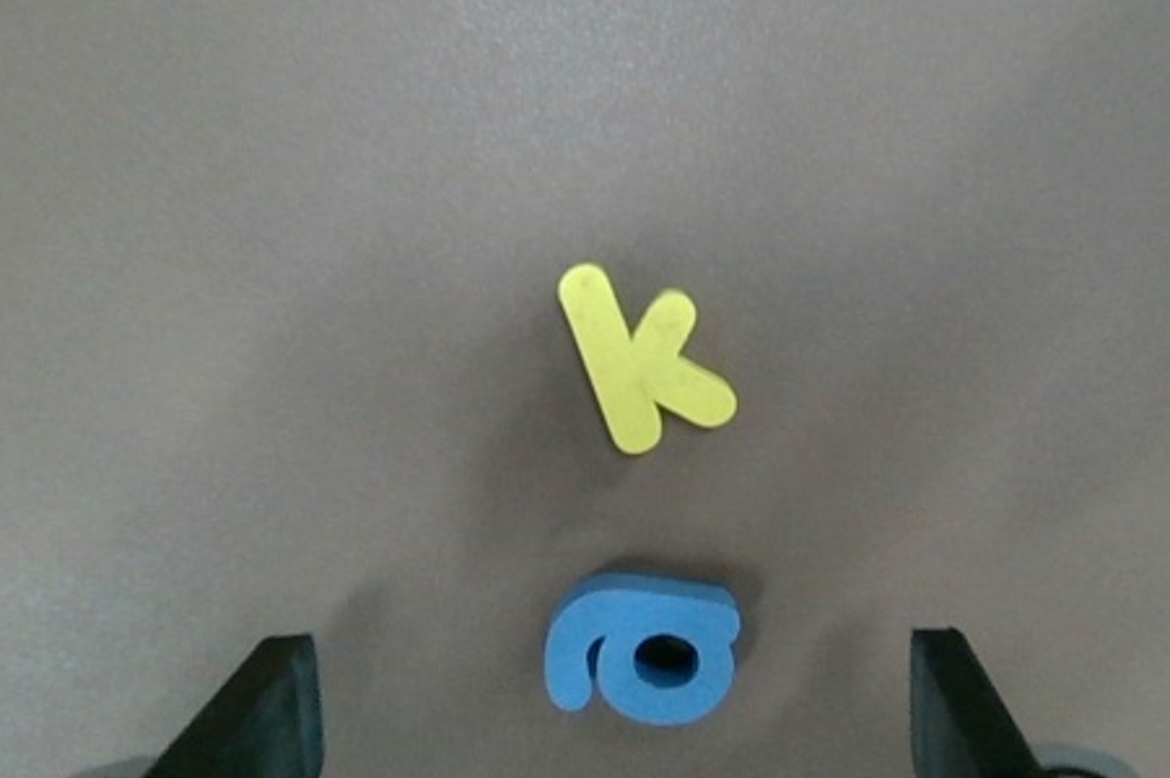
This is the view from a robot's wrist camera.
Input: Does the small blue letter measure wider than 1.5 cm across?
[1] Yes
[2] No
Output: [1] Yes
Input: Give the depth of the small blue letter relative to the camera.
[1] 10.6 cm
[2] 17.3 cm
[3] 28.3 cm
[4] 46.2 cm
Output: [2] 17.3 cm
